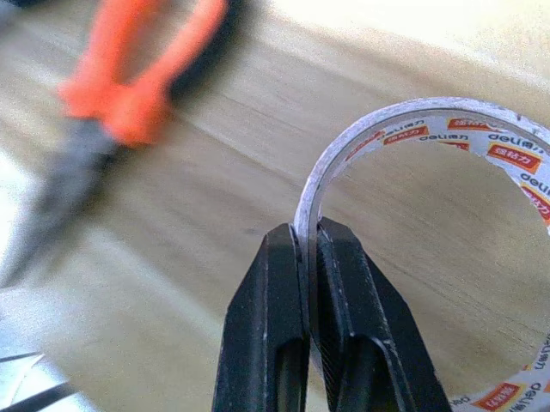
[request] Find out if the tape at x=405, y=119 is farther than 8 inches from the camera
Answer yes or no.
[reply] No.
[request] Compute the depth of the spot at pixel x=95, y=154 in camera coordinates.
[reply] It's roughly 15.1 centimeters from the lens.
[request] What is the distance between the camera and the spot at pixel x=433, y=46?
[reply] I'd say 14.2 centimeters.
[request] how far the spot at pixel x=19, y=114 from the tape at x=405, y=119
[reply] Somewhere around 18.5 centimeters.
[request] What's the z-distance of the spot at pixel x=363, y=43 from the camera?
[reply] About 14.9 centimeters.
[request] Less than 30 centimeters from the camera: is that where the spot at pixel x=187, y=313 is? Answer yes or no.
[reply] Yes.
